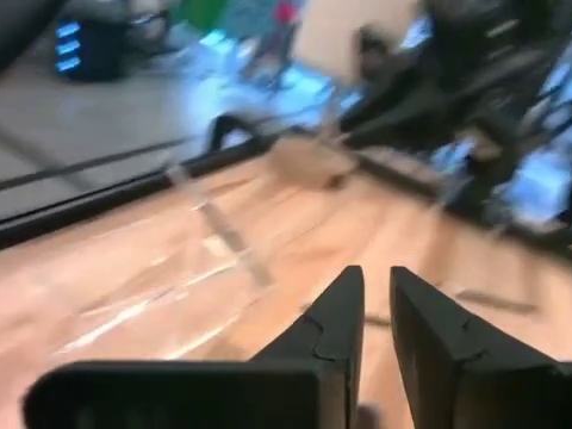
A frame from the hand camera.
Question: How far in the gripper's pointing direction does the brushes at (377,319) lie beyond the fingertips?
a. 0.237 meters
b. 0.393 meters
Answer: a. 0.237 meters

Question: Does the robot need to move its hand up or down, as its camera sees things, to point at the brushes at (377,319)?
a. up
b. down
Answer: b. down

